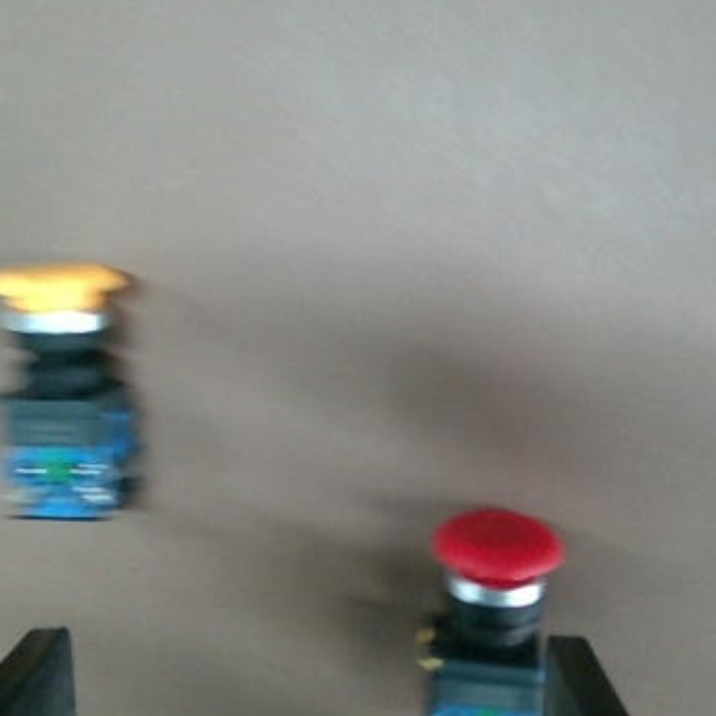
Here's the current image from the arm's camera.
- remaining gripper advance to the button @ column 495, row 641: 3.1 in
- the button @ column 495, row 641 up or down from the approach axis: down
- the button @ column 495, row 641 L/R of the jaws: right
